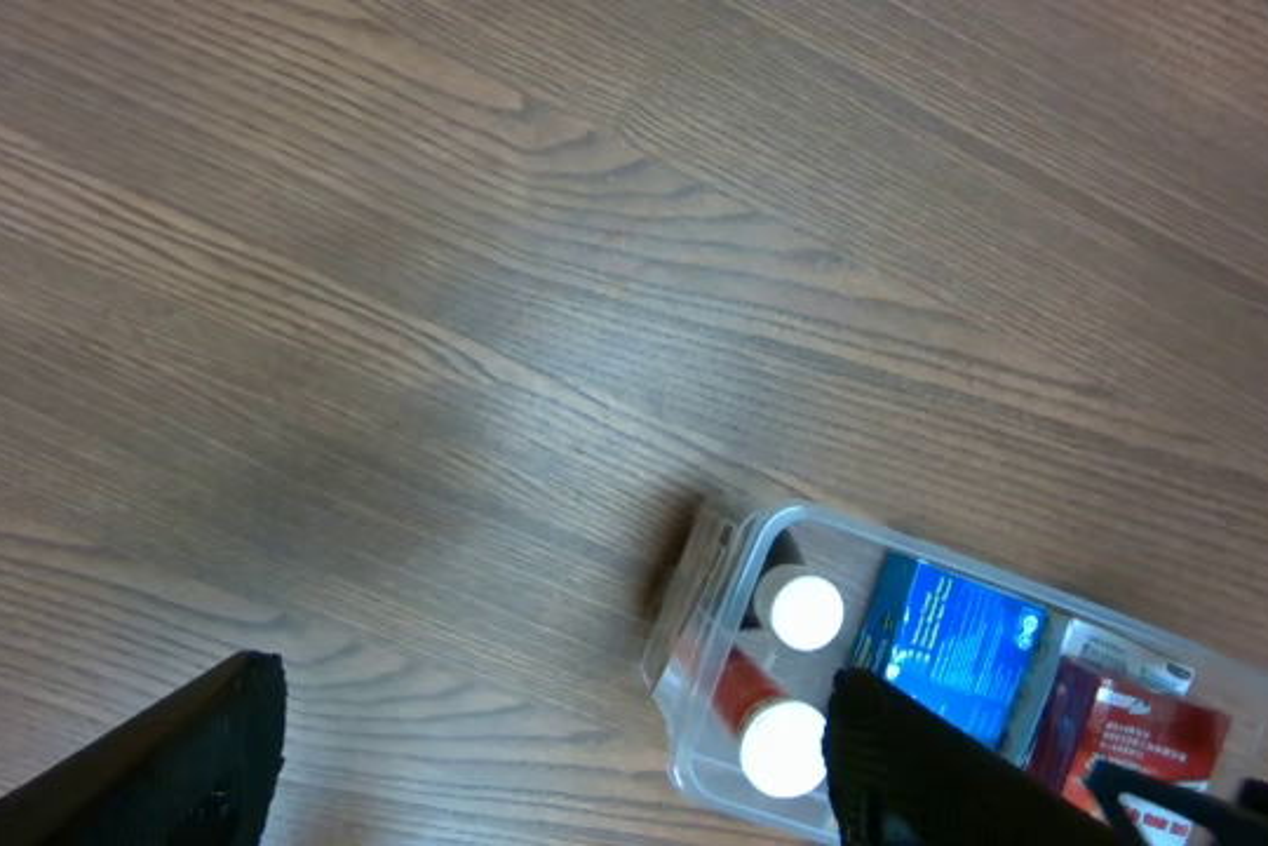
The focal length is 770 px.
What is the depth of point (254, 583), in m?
0.38
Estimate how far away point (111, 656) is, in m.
0.37
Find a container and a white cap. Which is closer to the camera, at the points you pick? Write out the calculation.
Container: pixel (745, 541), depth: about 31.3 cm
White cap: pixel (780, 760), depth: about 26.9 cm
Compare the depths: 26.9 < 31.3
Answer: white cap
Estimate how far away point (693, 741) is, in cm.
30.7
